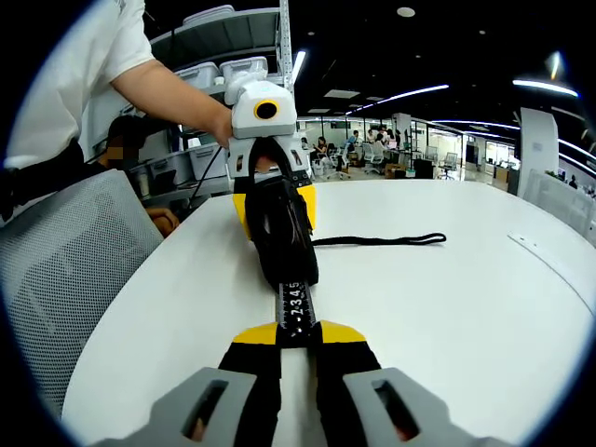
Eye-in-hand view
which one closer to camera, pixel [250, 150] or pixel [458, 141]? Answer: Pixel [250, 150]
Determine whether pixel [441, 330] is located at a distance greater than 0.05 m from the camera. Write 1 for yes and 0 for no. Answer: 1
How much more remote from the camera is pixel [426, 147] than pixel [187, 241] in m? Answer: 4.23 m
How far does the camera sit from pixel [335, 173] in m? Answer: 4.32 m
